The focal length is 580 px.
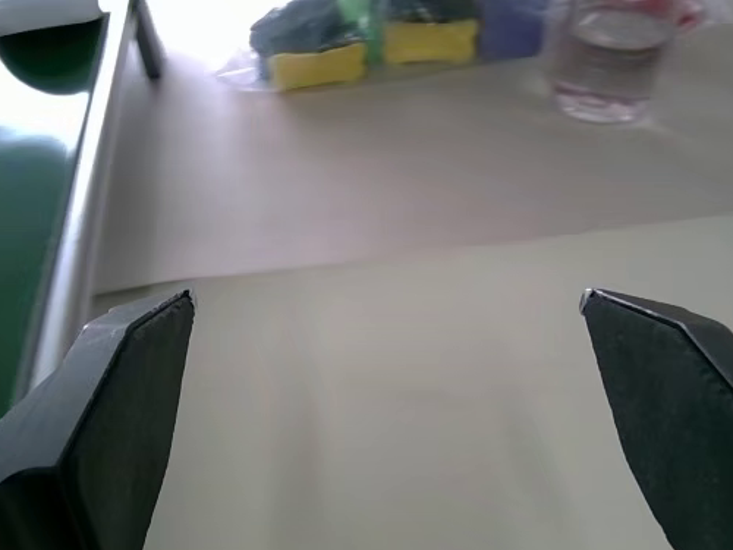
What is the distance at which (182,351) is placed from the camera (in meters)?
0.096

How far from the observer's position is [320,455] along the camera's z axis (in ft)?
0.726

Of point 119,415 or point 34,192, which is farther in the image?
point 34,192

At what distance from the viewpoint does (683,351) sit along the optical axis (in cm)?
7.6

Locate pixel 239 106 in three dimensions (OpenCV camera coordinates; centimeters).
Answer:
(-8.9, -11.8, 40.0)

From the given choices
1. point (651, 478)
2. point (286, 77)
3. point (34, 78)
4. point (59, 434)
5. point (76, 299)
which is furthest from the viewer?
point (286, 77)

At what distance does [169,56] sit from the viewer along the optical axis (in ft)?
1.468

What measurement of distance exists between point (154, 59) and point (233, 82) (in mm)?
61

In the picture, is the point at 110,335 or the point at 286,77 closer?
the point at 110,335

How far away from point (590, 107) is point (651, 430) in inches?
13.25

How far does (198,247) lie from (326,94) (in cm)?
16.7

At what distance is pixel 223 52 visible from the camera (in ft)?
1.465

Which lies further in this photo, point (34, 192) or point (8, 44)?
point (8, 44)

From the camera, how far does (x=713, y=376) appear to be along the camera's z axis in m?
0.070

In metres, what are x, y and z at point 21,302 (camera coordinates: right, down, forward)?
(-0.111, 0.009, 0.178)

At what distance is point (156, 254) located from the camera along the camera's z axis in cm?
29.8

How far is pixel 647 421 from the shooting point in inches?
3.29

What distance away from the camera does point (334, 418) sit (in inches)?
9.15

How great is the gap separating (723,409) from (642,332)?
0.066ft

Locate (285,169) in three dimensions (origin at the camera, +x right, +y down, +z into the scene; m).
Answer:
(-0.050, -0.064, 0.349)

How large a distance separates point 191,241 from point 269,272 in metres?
0.050

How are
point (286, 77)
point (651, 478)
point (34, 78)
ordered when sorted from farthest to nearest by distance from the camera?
point (286, 77) → point (34, 78) → point (651, 478)

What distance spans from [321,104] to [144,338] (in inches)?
13.60
